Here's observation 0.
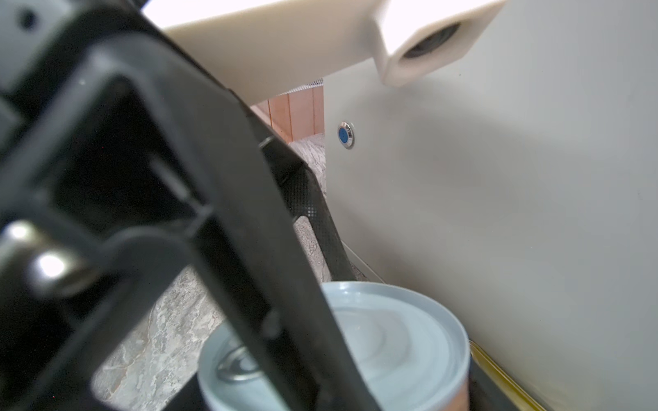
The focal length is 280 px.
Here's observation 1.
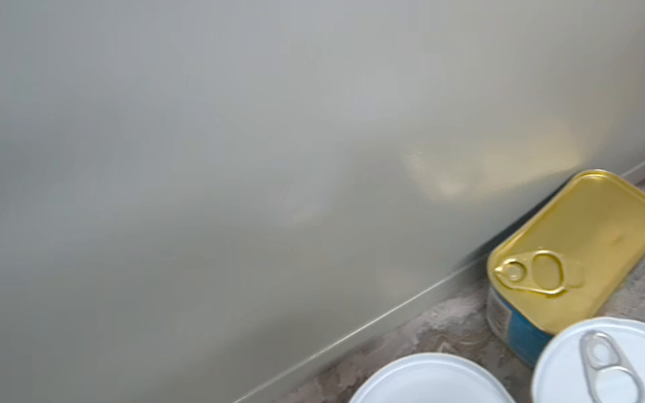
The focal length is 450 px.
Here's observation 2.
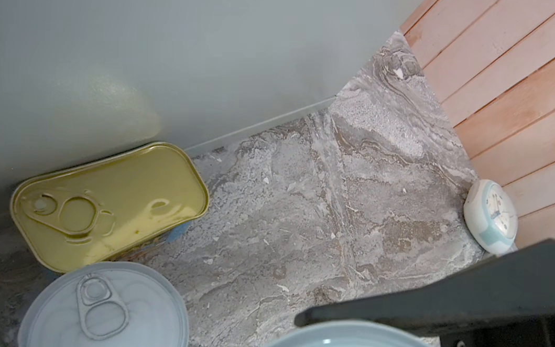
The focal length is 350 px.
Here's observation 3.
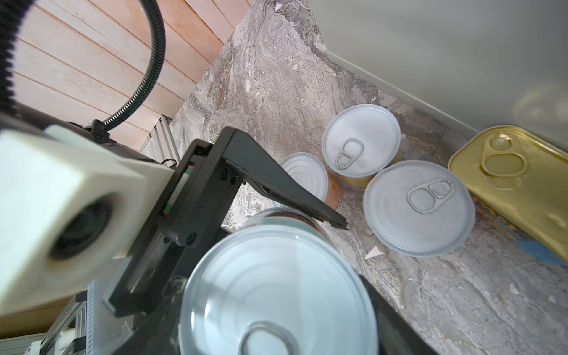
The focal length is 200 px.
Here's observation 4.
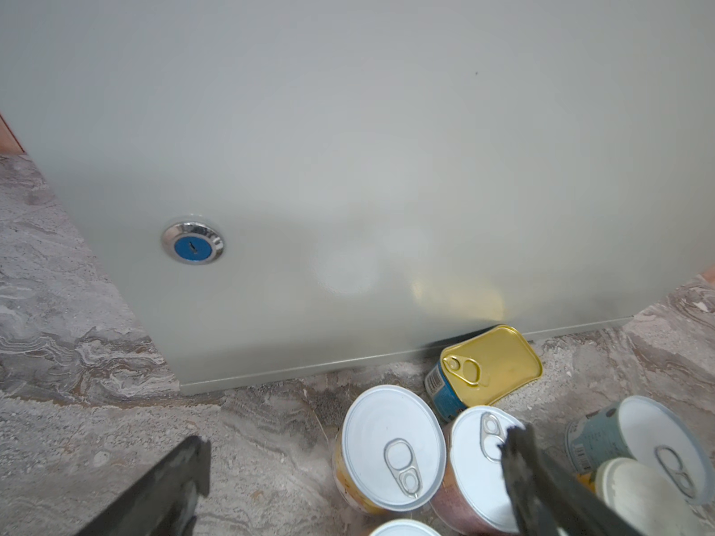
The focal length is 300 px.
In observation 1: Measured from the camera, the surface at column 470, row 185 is 200 mm away.
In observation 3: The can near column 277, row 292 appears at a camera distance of 78 mm.
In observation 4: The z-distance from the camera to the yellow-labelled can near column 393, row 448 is 208 mm.
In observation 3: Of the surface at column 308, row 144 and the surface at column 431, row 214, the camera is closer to the surface at column 431, row 214.
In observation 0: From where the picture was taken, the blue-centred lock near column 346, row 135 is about 295 mm away.
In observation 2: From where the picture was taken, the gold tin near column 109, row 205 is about 237 mm away.
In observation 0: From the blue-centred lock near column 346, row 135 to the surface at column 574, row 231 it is 205 mm.
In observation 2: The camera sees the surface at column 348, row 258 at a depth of 358 mm.
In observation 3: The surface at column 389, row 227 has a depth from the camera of 171 mm.
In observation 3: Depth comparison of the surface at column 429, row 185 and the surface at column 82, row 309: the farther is the surface at column 82, row 309.
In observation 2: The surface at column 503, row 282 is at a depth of 87 mm.
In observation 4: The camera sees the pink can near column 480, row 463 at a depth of 211 mm.
